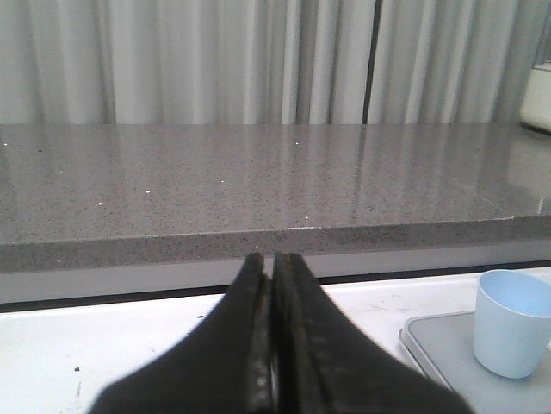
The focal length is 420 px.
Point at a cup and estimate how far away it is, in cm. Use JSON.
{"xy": [514, 323], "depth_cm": 37.9}
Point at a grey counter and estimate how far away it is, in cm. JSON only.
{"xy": [259, 180], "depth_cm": 73.6}
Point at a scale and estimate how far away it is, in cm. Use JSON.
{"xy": [431, 344], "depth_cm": 45.2}
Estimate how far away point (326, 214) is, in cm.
61.2
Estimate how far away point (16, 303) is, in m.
0.543
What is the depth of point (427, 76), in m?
1.206
